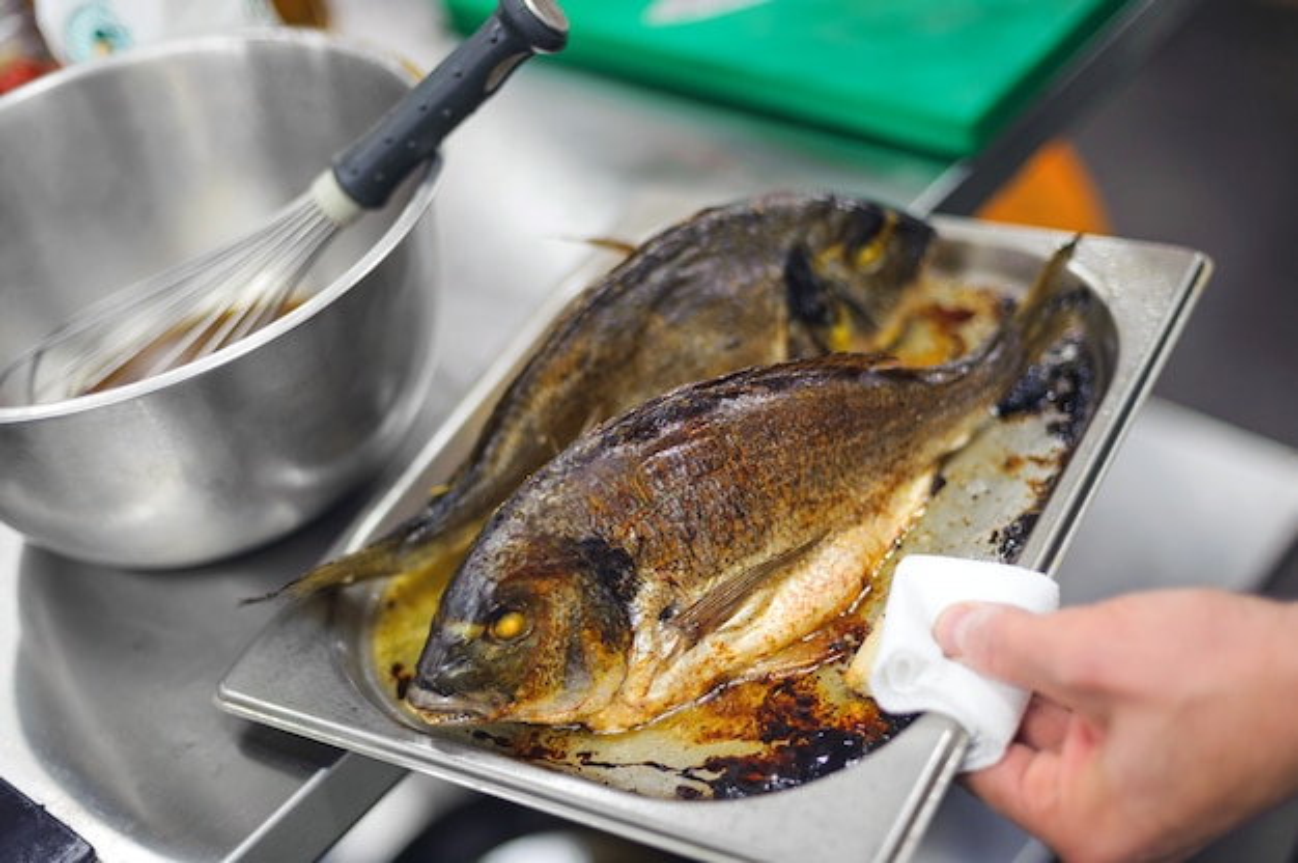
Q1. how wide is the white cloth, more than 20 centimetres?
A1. nope

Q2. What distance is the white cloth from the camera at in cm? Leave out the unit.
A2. 73.8

